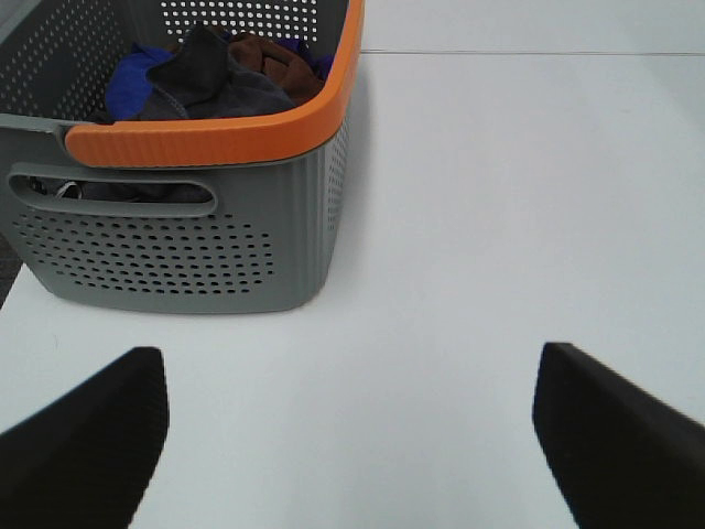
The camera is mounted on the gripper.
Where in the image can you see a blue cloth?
<132, 83>

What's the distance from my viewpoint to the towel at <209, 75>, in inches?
18.3 inches

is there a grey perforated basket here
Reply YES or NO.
YES

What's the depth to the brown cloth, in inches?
22.3 inches

